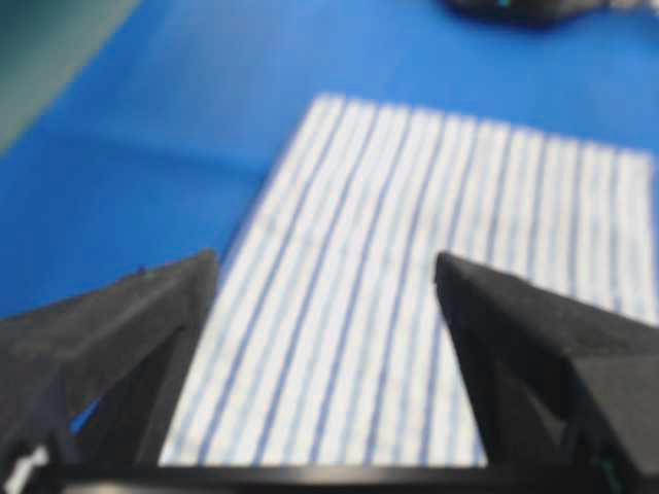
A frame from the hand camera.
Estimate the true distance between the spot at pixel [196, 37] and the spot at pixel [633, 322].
55.1 centimetres.
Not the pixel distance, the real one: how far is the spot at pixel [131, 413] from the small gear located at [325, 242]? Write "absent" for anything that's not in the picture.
absent
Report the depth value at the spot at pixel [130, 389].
13.4 centimetres.
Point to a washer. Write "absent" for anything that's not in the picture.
absent
